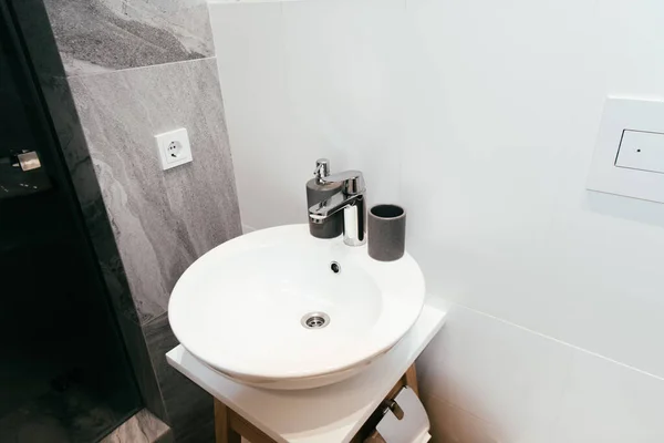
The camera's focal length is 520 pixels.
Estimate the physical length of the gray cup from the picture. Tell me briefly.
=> Somewhere around 4.0 in.
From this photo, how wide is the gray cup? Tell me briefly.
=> Just about 2.7 in.
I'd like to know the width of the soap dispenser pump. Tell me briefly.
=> Maybe 2.7 in.
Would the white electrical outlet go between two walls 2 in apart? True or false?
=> false
